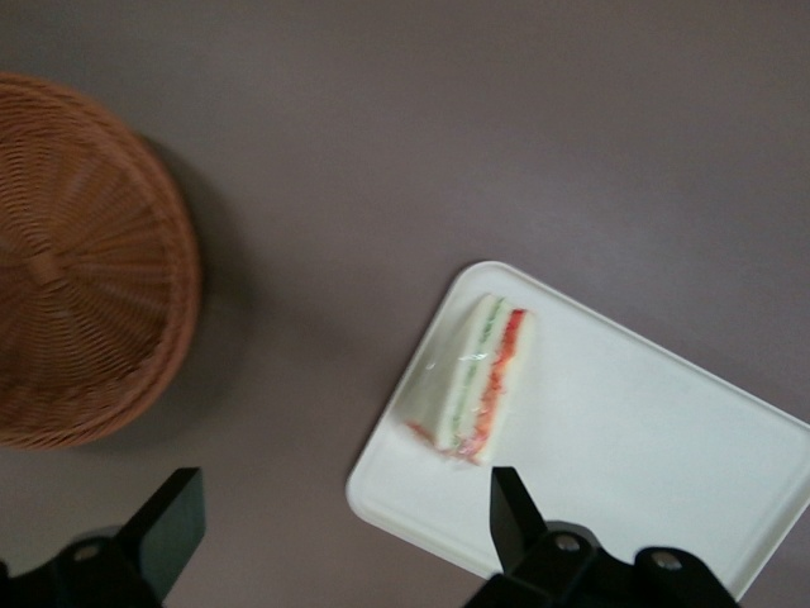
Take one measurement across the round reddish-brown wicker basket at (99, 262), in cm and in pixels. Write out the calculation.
True span ~ 25.8 cm
Opposite edges: (99, 107), (99, 437)
Span in pixels = 437 - 107 = 330 px
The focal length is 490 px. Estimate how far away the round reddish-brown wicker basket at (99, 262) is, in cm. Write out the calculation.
Distance = focal length * true span / span in pixels = 490 * 25.8 / 330 = 38.3 cm
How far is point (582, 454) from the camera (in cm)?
44.3
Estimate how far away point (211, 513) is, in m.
0.470
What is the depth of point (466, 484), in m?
0.452
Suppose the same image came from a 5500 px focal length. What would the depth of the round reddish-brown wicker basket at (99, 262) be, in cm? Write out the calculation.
Distance = focal length * true span / span in pixels = 5500 * 25.8 / 330 = 430.0 cm
